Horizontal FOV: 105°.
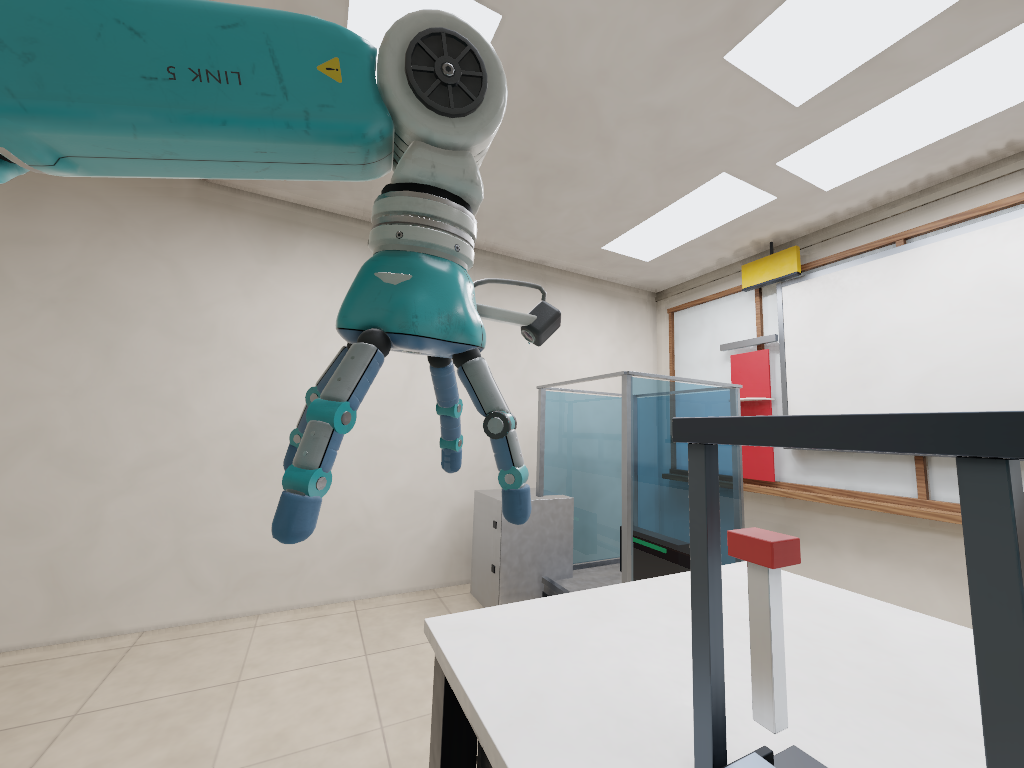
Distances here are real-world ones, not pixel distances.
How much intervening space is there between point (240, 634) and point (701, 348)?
4363 millimetres

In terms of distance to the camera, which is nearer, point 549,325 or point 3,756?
point 549,325

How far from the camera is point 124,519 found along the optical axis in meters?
2.421

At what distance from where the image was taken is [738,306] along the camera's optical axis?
3.695 m

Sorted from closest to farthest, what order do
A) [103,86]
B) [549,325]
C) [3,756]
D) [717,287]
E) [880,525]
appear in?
[103,86] < [549,325] < [3,756] < [880,525] < [717,287]

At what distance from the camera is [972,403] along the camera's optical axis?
2278 millimetres

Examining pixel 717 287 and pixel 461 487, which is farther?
pixel 717 287

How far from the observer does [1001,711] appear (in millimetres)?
290

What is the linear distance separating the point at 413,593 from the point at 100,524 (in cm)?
201.4

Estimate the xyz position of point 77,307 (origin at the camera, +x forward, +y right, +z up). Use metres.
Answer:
(2.415, -2.657, 0.468)

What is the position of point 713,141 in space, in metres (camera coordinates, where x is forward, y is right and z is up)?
(2.245, 1.145, 1.378)

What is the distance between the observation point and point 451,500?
10.936ft

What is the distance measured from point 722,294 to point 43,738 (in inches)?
198.81

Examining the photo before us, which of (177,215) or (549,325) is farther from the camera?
(177,215)

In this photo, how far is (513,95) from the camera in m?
1.981

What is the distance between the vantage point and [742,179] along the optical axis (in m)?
2.565

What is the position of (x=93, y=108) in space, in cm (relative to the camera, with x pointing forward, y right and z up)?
(16.1, -17.1, 11.2)

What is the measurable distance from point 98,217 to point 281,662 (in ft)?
9.601

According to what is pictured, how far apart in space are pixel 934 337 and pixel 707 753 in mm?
3159

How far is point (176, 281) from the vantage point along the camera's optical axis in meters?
2.643

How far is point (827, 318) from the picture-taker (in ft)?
9.745

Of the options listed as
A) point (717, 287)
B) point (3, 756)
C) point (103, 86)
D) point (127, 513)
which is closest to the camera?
point (103, 86)

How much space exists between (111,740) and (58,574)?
4.126 feet
